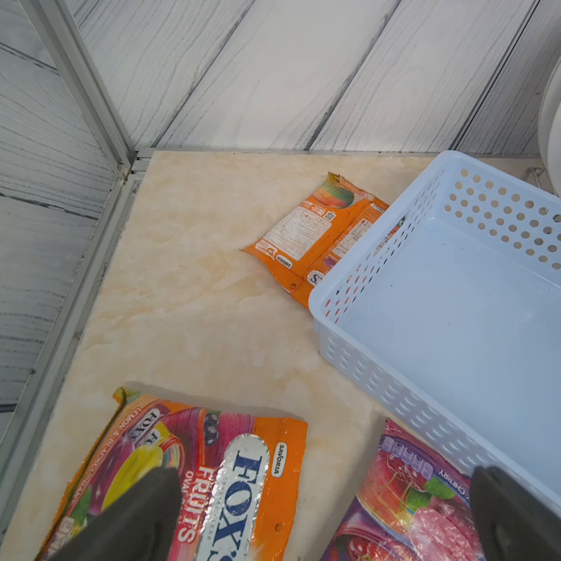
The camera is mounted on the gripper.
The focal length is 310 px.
Moving straight along its axis, the tool tip reaches the level of the orange bag near 315,234 after 277 millimeters.
